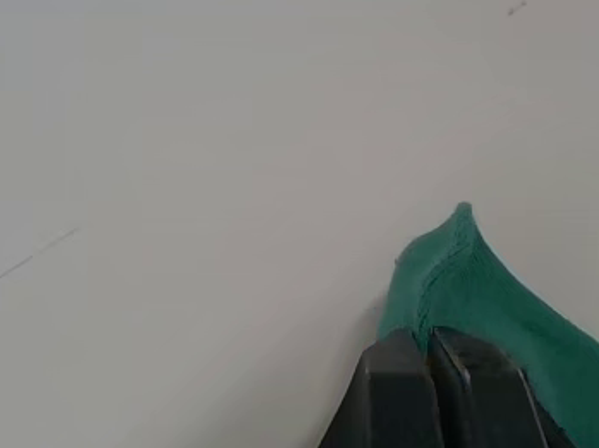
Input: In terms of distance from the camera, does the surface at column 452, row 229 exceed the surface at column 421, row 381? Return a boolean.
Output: true
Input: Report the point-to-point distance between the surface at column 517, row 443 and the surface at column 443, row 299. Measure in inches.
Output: 2.0 inches
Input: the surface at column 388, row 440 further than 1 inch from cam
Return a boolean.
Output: true
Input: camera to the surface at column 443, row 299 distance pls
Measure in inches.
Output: 4.4 inches
